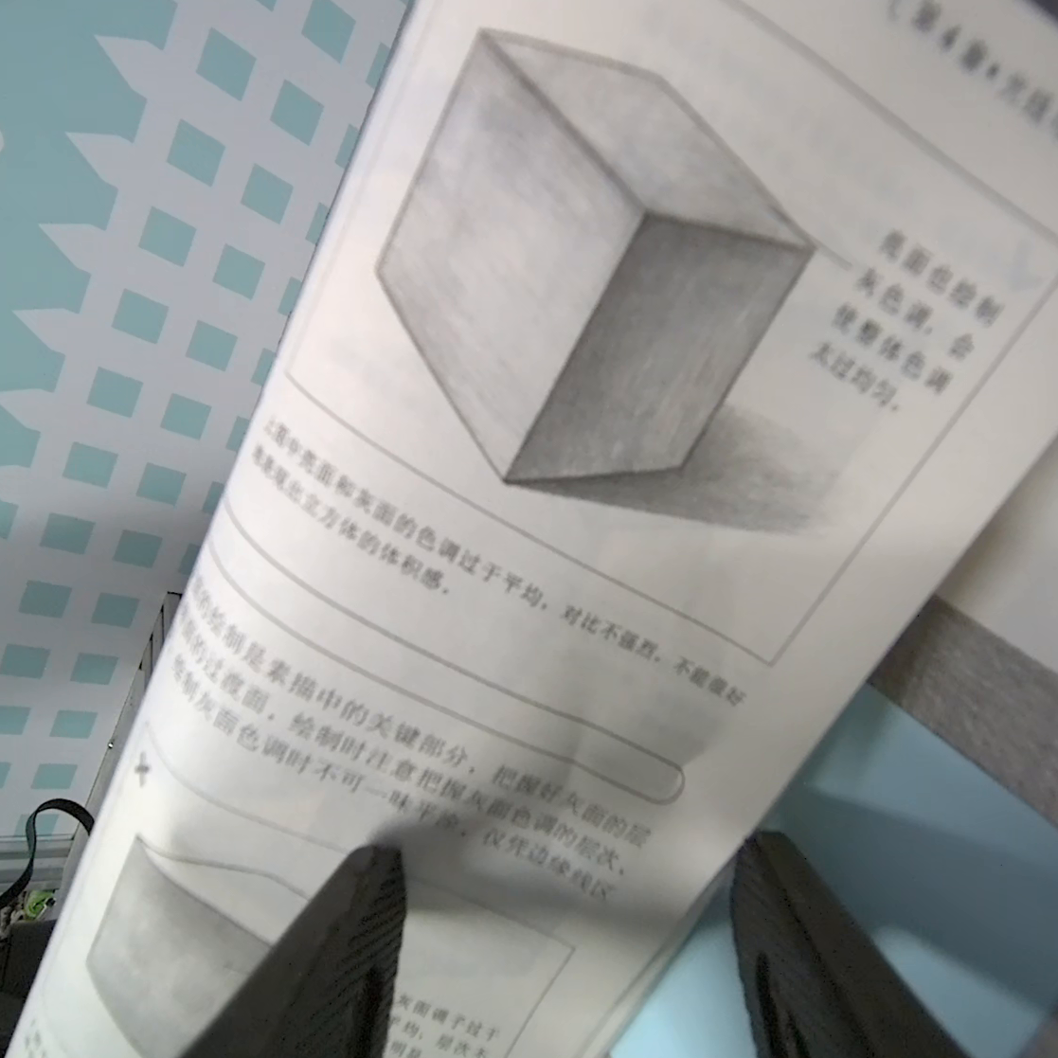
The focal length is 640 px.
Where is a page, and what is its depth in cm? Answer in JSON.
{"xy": [749, 253], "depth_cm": 7.1}
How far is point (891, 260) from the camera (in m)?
0.072
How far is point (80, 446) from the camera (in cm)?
50.0
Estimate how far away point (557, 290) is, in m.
0.072
